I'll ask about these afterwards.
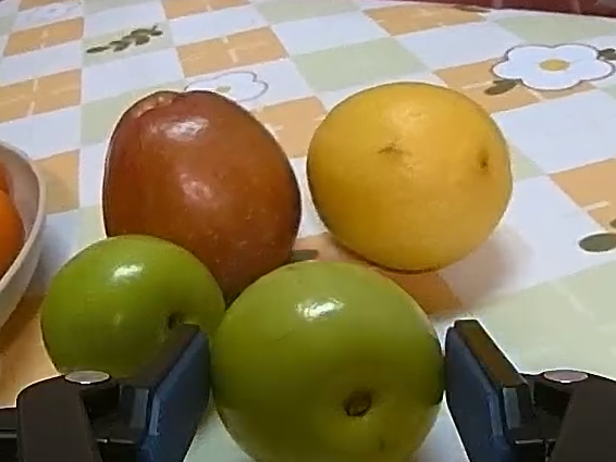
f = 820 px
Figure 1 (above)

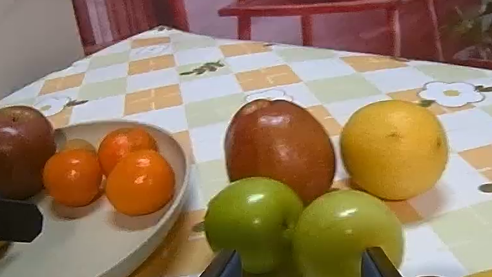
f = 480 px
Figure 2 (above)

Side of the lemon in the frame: right.
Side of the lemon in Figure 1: right.
